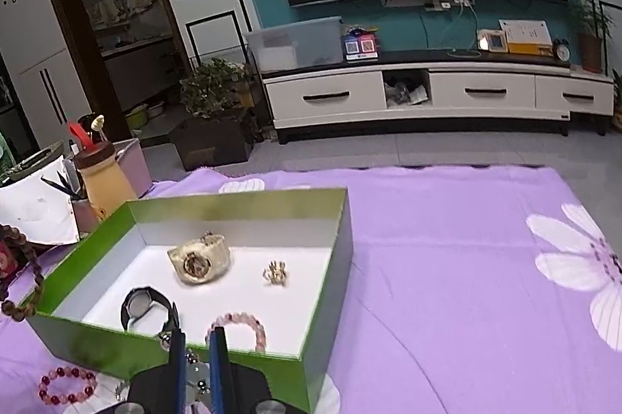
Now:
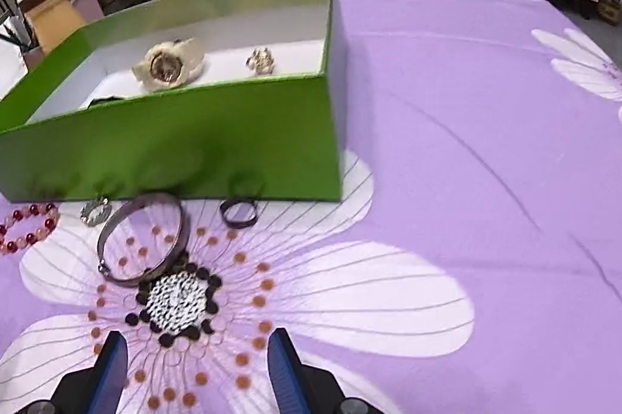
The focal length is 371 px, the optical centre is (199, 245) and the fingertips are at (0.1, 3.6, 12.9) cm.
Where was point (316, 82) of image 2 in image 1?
[295, 362]
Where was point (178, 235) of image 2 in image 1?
out of view
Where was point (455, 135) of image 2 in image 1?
[417, 361]
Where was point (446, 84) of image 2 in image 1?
[426, 303]
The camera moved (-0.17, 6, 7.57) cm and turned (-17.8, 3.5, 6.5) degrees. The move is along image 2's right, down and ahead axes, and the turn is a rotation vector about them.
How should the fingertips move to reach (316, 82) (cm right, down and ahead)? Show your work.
Match in image 1: (295, 362)
Lens distortion: too large to triangulate
Depth ≈ 12.9 cm
Right of the camera ≈ 4.6 cm
Down from the camera ≈ -6.4 cm
From the fingertips = (right, down, depth) - fingertips = (4.6, -6.4, 12.9) - (0.1, 3.6, 12.9) = (4.5, -10.0, 0.0) cm
If I closed now, would that point be between the fingertips? no
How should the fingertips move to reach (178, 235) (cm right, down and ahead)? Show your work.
Match in image 1: out of view, so can't triangulate
Depth ≈ 19.9 cm
Right of the camera = (x - centre x) × depth / focal length = (178 - 199) × 19.9 / 371 = -1.1 cm
Down from the camera = (y - centre y) × depth / focal length = (235 - 245) × 19.9 / 371 = -0.5 cm
From the fingertips = (right, down, depth) - fingertips = (-1.1, -0.5, 19.9) - (0.1, 3.6, 12.9) = (-1.2, -4.1, 7.0) cm
If I closed now, would that point be between the fingertips? no
